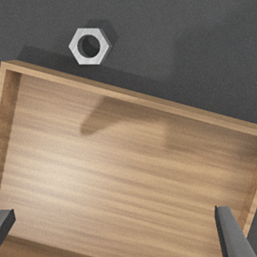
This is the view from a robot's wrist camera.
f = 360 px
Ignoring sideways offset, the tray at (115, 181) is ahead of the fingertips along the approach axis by 5cm.
